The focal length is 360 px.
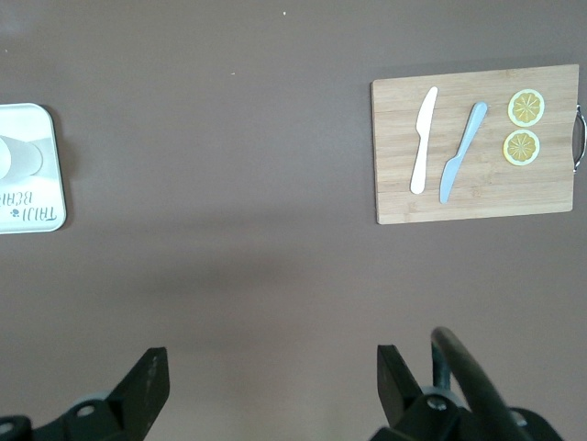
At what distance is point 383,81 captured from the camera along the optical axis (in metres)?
0.57

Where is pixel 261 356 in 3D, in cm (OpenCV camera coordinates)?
(-6.3, 25.0, 65.8)

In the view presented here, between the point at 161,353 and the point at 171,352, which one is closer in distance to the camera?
the point at 161,353

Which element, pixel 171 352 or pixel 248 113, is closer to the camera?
pixel 248 113

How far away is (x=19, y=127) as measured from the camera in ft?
1.99

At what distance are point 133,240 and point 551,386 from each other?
2.663 feet

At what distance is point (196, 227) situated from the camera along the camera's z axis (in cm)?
62.7

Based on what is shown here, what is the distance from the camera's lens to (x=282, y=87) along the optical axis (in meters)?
0.59

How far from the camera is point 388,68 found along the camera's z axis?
22.86 inches

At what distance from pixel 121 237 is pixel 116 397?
578mm

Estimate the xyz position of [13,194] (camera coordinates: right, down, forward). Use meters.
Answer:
(-0.501, -0.049, 0.624)

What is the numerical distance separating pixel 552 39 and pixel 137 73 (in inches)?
26.85

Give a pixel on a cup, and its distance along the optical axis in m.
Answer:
[17, 157], 0.553 m

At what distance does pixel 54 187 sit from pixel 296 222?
0.43m

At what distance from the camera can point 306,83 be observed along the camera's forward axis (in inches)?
23.12

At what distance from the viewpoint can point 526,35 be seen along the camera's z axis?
567 mm

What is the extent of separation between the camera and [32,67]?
1.951ft

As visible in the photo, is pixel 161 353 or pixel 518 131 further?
pixel 518 131
